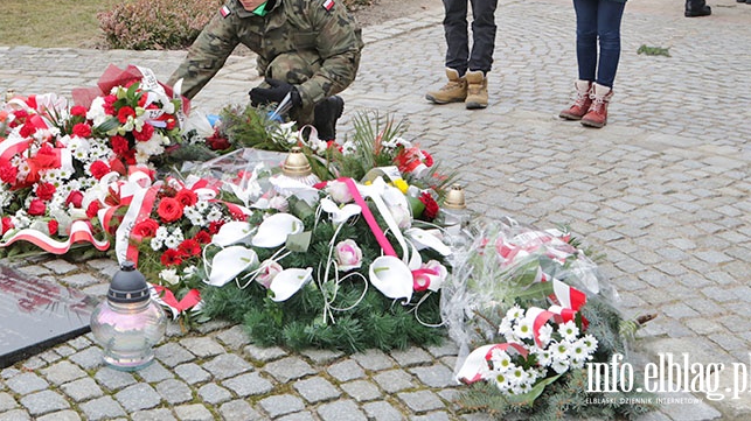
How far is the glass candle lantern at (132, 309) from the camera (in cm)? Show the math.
Edge pixels: (128, 260), (128, 370)
True span ≈ 39.2 cm
Apparent span = 370 - 260 = 110 px
Focal length ≈ 1070 px
Depth = focal length × true span / apparent span = 1070 × 39.2 / 110 = 381.3 cm
